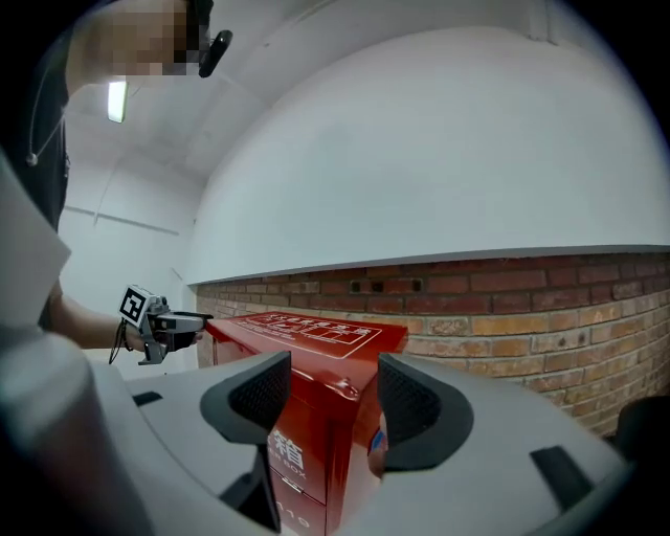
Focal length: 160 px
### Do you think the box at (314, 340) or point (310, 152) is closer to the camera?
The box at (314, 340).

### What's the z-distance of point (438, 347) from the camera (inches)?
About 15in.

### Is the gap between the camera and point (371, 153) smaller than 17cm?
No.

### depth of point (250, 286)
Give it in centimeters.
About 91cm.

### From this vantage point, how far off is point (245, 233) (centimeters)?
About 76cm.

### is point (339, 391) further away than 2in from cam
Yes.

